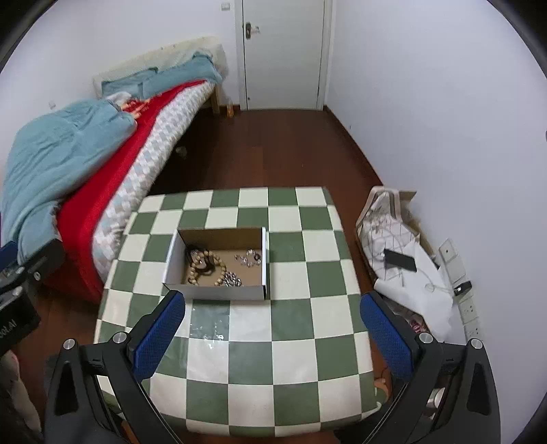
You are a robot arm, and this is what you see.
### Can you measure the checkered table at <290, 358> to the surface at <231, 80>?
approx. 231.9 cm

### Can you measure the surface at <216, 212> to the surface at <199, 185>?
approx. 83.1 cm

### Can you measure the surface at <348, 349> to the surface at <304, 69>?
approx. 232.3 cm

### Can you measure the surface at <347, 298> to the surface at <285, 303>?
approx. 12.1 cm

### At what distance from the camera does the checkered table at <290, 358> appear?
approx. 30.8 cm

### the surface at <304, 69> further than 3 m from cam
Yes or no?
no

